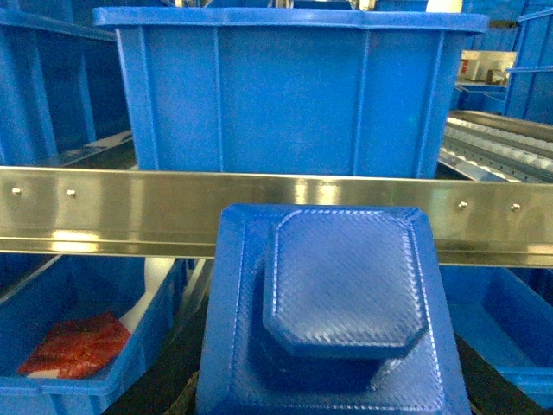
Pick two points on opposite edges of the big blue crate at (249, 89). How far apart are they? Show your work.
Real size: about 30.6 cm
Edges: (125, 86), (450, 95)
Apparent size = sqrt((450 - 125)^2 + (95 - 86)^2) = 325 px
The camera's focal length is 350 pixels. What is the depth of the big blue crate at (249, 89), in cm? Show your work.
Distance = focal length * real size / apparent size = 350 * 30.6 / 325 = 33.0 cm
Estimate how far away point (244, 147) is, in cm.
34.6
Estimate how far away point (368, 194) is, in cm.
34.1
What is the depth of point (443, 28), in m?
0.299
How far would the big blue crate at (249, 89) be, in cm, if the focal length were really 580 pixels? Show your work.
Distance = focal length * real size / apparent size = 580 * 30.6 / 325 = 54.6 cm
